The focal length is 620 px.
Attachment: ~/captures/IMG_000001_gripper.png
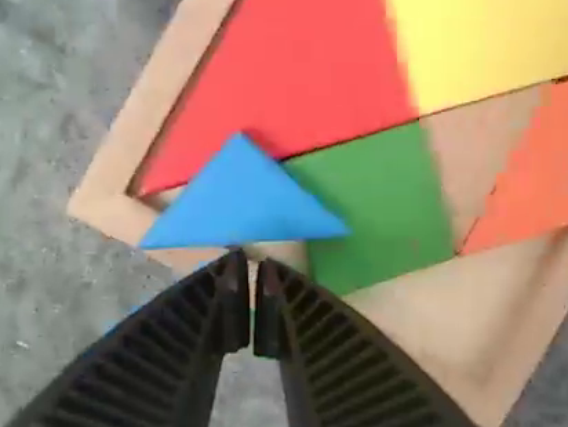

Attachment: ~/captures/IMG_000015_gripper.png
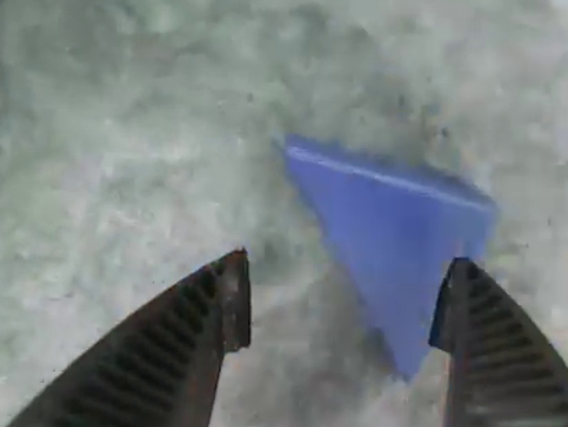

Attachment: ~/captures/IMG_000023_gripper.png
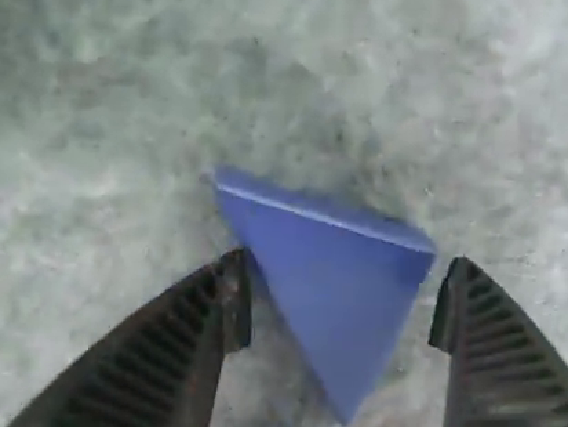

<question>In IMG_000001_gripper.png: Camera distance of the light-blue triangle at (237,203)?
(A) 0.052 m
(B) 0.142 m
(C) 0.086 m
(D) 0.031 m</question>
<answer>(B) 0.142 m</answer>
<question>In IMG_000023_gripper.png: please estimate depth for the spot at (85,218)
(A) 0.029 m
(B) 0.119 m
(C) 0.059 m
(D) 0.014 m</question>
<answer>(B) 0.119 m</answer>
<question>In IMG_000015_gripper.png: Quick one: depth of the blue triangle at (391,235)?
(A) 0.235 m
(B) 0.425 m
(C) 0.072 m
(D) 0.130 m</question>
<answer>(D) 0.130 m</answer>
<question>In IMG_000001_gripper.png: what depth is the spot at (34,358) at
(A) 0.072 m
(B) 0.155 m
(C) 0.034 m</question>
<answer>(B) 0.155 m</answer>
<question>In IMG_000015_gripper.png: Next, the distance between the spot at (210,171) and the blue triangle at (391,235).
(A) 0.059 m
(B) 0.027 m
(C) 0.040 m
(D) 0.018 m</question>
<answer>(C) 0.040 m</answer>
